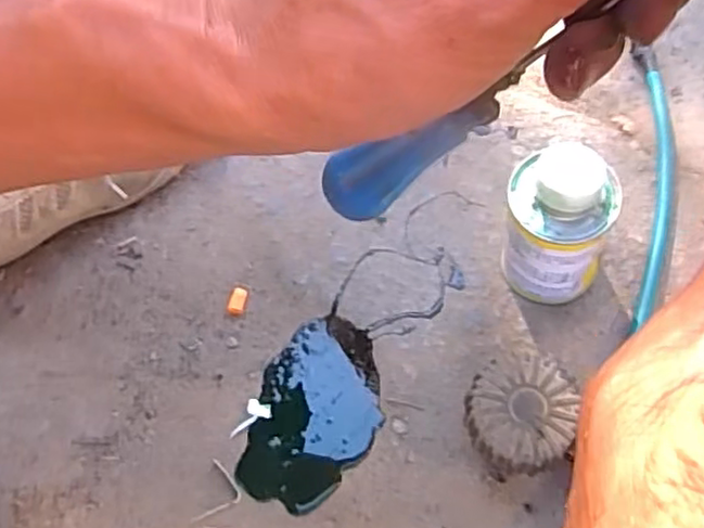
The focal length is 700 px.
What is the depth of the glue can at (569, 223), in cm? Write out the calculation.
Opposite edges: (562, 142), (562, 304)
Actual size ≈ 10.2 cm
Size in pixels = 304 − 142 = 162 px
Distance from the camera = focal length × actual size ÷ size in pixels = 700 × 10.2 ÷ 162 = 44.1 cm
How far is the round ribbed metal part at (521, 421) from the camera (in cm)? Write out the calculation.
Opposite edges: (527, 352), (526, 474)
Actual size ≈ 7.6 cm
Size in pixels = √((527 − 526)² + (474 − 352)²) = 122 px
Distance from the camera = focal length × actual size ÷ size in pixels = 700 × 7.6 ÷ 122 = 43.6 cm
